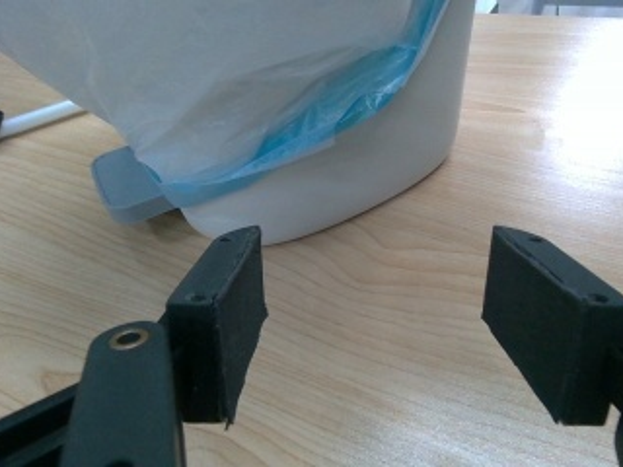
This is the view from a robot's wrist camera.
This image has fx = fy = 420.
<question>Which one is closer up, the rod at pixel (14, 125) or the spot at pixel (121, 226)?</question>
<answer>The spot at pixel (121, 226).</answer>
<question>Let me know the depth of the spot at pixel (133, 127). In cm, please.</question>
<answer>16.9 centimetres.</answer>
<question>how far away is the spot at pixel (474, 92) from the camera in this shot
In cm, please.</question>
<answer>31.5 centimetres.</answer>
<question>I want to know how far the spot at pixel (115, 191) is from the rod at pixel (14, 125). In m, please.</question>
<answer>0.218 metres.</answer>
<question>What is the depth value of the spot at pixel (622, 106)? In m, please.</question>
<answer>0.273 metres.</answer>
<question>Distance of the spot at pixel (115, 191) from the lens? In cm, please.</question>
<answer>22.2 centimetres.</answer>
